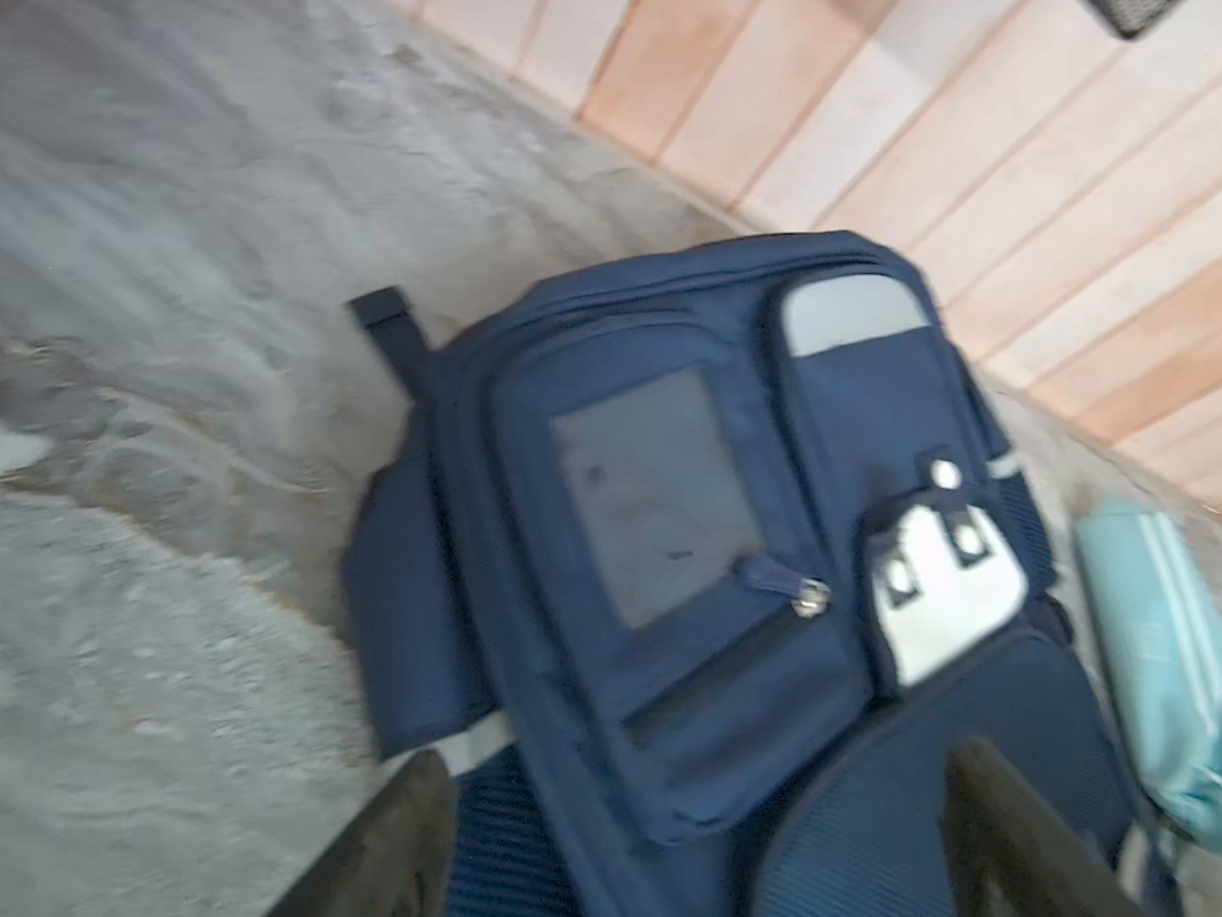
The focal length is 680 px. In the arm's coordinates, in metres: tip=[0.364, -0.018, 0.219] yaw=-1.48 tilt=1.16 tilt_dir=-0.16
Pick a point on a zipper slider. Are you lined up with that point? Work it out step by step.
Zipper slider: at (766, 575)
Spot straight below the gripper: (392, 866)
Offset right in the picture ≈ 0.103 m
Offset up in the picture ≈ 0.088 m
Picture right, in the arm's axes = (cos(yaw), sin(yaw)) = (cos(-1.48), sin(-1.48)) = (0.091, -0.996)
Picture up, in the arm's axes = (-sin(yaw), cos(yaw)) = (0.996, 0.091)
Move = offset right × picture right + offset up × picture up = 0.103 × (0.091, -0.996) + 0.088 × (0.996, 0.091) = (0.097, -0.095) m
New position = tip + move = (0.364, -0.018) + (0.097, -0.095) = (0.461, -0.113) m
Distance to move = √(0.097² + (-0.095)²) = 0.136 m
Lined up (within 0.02 m)? 0.136 ≥ 0.02, so no
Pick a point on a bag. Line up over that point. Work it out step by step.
Bag: at (713, 427)
Spot straight below the gripper: (392, 866)
Offset right in the picture ≈ 0.077 m
Offset up in the picture ≈ 0.143 m
Picture right, in the arm's axes = (cos(yaw), sin(yaw)) = (cos(-1.48), sin(-1.48)) = (0.091, -0.996)
Picture up, in the arm's axes = (-sin(yaw), cos(yaw)) = (0.996, 0.091)
Move = offset right × picture right + offset up × picture up = 0.077 × (0.091, -0.996) + 0.143 × (0.996, 0.091) = (0.149, -0.064) m
New position = tip + move = (0.364, -0.018) + (0.149, -0.064) = (0.513, -0.082) m
Distance to move = √(0.149² + (-0.064)²) = 0.162 m
Lined up to begin with (within 0.02 m)? 0.162 ≥ 0.02, so no
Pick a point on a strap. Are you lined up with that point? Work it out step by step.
Strap: at (382, 312)
Spot straight below the gripper: (392, 866)
Offset right in the picture ≈ -0.057 m
Offset up in the picture ≈ 0.208 m
Picture right, in the arm's axes = (cos(yaw), sin(yaw)) = (cos(-1.48), sin(-1.48)) = (0.091, -0.996)
Picture up, in the arm's axes = (-sin(yaw), cos(yaw)) = (0.996, 0.091)
Move = offset right × picture right + offset up × picture up = -0.057 × (0.091, -0.996) + 0.208 × (0.996, 0.091) = (0.202, 0.076) m
New position = tip + move = (0.364, -0.018) + (0.202, 0.076) = (0.566, 0.058) m
Distance to move = √(0.202² + 0.076²) = 0.216 m
Lined up (within 0.02 m)? 0.216 ≥ 0.02, so no
